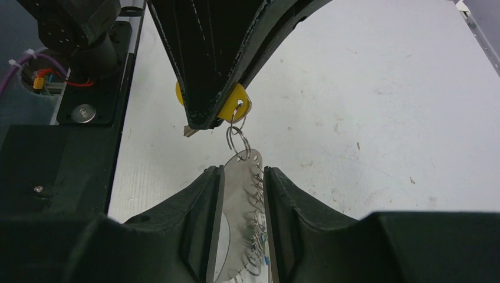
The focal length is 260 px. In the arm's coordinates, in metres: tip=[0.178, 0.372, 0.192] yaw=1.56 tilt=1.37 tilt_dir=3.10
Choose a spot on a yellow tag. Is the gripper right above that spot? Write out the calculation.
Yellow tag: at (238, 95)
Where the gripper would land: (223, 228)
Gap right in the picture ~ -0.006 m, ignoring height (the point only appears right of the landing spot because of the viewpoint)
Gap up in the picture ~ 0.032 m
Picture right, in the arm's axes = (cos(yaw), sin(yaw)) = (cos(1.56), sin(1.56)) = (0.011, 1.000)
Picture up, in the arm's axes = (-sin(yaw), cos(yaw)) = (-1.000, 0.011)
Move = gap right * picture right + gap up * picture up = -0.006 * (0.011, 1.000) + 0.032 * (-1.000, 0.011) = (-0.032, -0.006) m
New position = tip + move = (0.178, 0.372) + (-0.032, -0.006) = (0.146, 0.366) m
Length of the move = sqrt((-0.032)**2 + (-0.006)**2) = 0.033 m
Lined up (within 0.02 m)? 0.033 >= 0.02, so no
